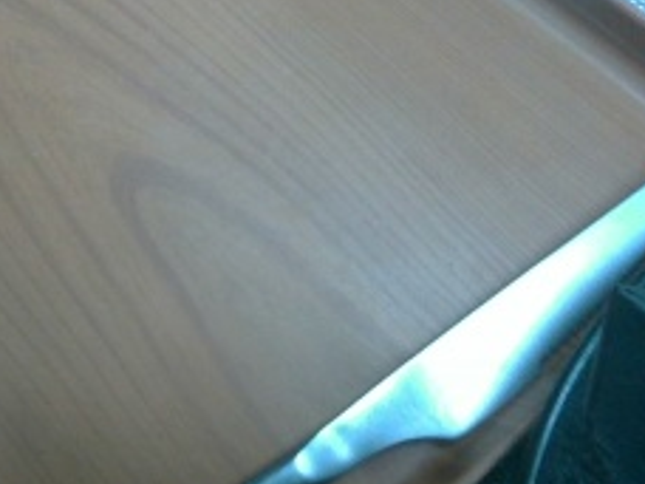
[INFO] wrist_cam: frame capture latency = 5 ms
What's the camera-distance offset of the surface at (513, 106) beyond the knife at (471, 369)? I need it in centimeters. 2.5 centimeters.
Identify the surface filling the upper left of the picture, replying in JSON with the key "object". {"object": "wood-grain surface"}
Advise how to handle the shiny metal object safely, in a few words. Grip the handle, avoid any edge.
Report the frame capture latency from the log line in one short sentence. The frame capture latency is 5 ms.
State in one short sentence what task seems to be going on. The camera seems to be close to a metal utensil on a wooden surface, perhaps to pick it up.
